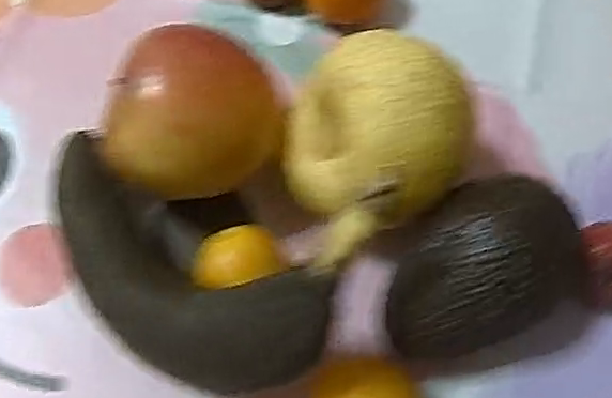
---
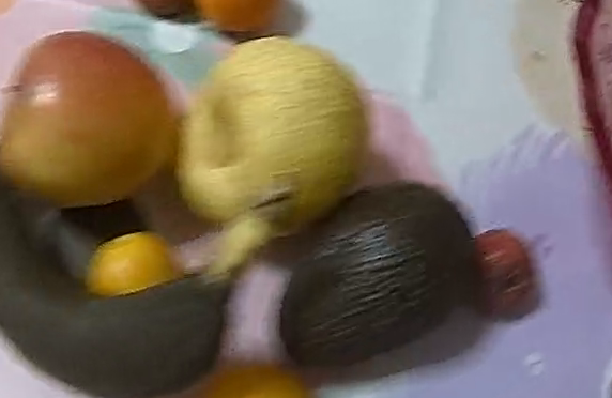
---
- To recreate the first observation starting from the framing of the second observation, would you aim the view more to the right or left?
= left
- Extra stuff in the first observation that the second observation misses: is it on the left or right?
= left
